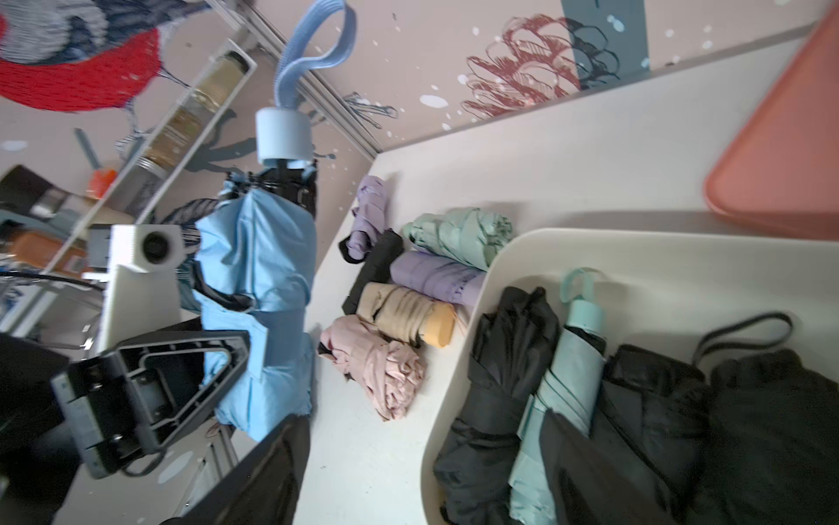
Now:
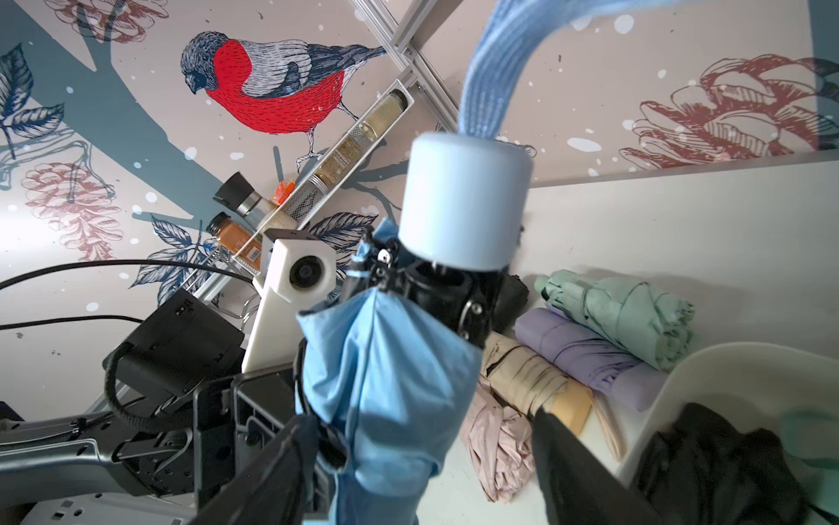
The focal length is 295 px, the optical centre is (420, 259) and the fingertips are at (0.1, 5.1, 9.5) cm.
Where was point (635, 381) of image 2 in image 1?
[476, 286]
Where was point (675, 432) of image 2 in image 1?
[496, 310]
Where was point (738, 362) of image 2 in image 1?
[529, 249]
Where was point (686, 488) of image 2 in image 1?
[499, 340]
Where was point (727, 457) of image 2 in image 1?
[521, 313]
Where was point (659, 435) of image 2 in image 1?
[484, 316]
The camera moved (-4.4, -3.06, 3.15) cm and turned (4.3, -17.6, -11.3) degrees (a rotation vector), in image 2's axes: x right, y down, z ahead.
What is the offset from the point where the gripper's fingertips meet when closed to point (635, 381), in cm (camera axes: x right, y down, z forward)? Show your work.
In image 1: (476, 286)
Lens distortion: small
Corrected for the turn = (476, 286) rotated by (-4.3, 17.6, 11.3) degrees = (570, 334)
Disparity in x = 570 − 635 = -65 px
Pixels from centre = 570 − 420 = 150 px
Depth = (focal length × move right − pixels from centre × move ahead) ÷ disparity = (295 × (-4.4) − 150 × 3.15) ÷ (-65) = (-1298 − 472.5) ÷ (-65) = -1770.5 ÷ (-65) = 27.2 cm
Right of the camera ≈ 19.9 cm
Down from the camera ≈ 10.5 cm
From the fingertips = (right, down, depth) − fingertips = (19.9, 10.5, 27.2) − (0.1, 5.1, 9.5) = (19.8, 5.4, 17.7) cm
Is that point where the fingertips would close? no
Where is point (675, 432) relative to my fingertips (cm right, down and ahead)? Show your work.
In image 1: (496, 310)
Lens distortion: small
Corrected for the turn = (496, 310) rotated by (-4.3, 17.6, 11.3) degrees = (590, 368)
Disparity in x = 590 − 675 = -85 px
Pixels from centre = 590 − 420 = 170 px
Depth = (focal length × move right − pixels from centre × move ahead) ÷ disparity = (295 × (-4.4) − 170 × 3.15) ÷ (-85) = (-1298 − 535.5) ÷ (-85) = -1833.5 ÷ (-85) = 21.6 cm
Right of the camera ≈ 18.8 cm
Down from the camera ≈ 11.9 cm
From the fingertips = (right, down, depth) − fingertips = (18.8, 11.9, 21.6) − (0.1, 5.1, 9.5) = (18.7, 6.8, 12.1) cm
Is that point where the fingertips would close? no
